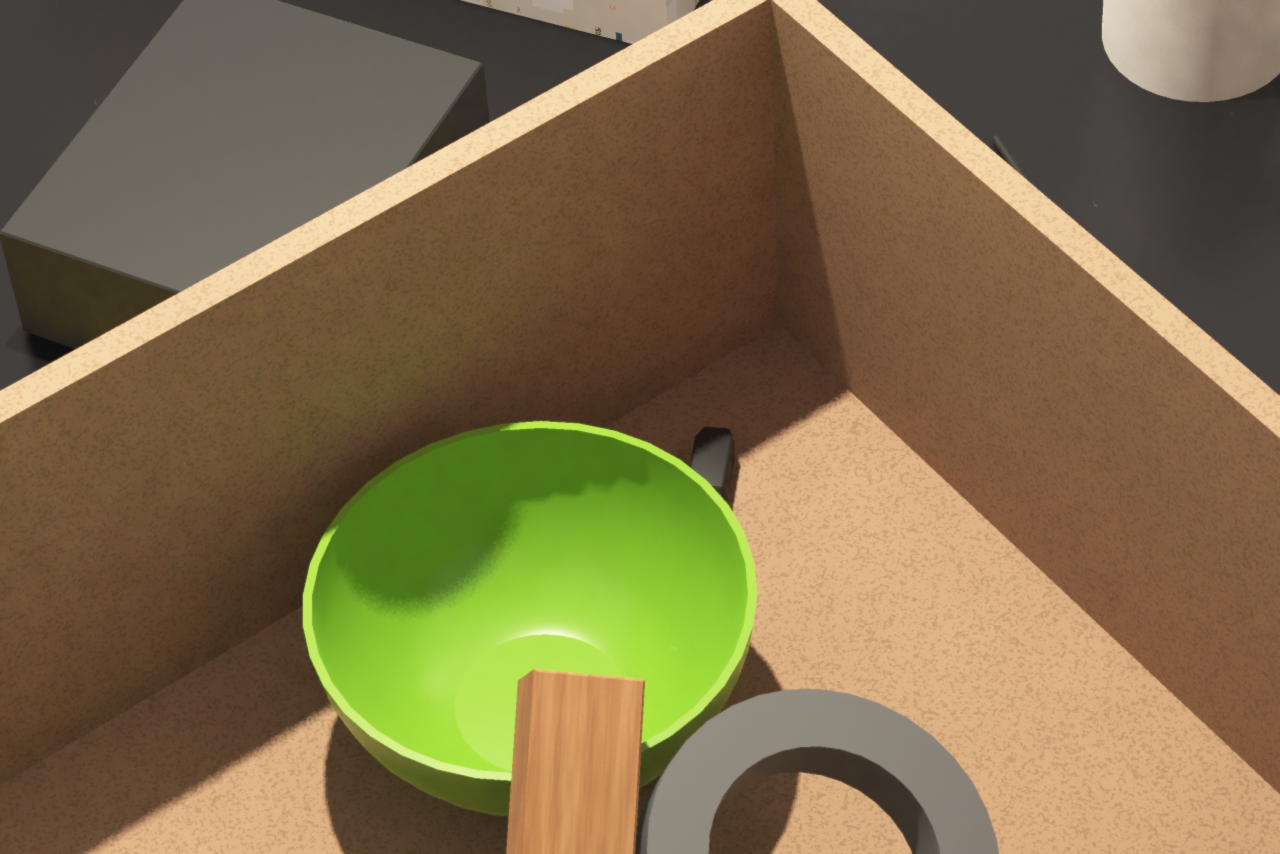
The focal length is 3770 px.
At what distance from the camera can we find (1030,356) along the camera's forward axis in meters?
1.263

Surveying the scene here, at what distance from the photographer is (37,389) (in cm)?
119.0

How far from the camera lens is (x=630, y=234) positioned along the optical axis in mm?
1326

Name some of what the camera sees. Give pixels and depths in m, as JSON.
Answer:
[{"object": "bowl", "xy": [522, 593], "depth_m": 1.328}]

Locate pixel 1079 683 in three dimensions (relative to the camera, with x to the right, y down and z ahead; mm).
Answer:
(152, 89, 1303)

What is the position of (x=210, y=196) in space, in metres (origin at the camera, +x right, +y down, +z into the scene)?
(-0.160, -0.086, 1.401)

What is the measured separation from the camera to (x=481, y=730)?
129.7cm

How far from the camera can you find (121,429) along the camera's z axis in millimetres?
1220

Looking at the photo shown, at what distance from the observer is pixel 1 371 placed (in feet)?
4.674

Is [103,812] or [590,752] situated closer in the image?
[590,752]

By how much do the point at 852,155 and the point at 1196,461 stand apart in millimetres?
176

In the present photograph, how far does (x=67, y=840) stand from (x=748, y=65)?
0.354 meters

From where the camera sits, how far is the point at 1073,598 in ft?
4.350

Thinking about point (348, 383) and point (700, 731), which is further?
point (348, 383)

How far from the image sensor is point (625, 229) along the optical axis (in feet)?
4.337

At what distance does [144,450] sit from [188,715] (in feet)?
0.399

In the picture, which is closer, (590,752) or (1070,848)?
(590,752)

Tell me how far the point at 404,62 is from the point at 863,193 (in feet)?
0.737
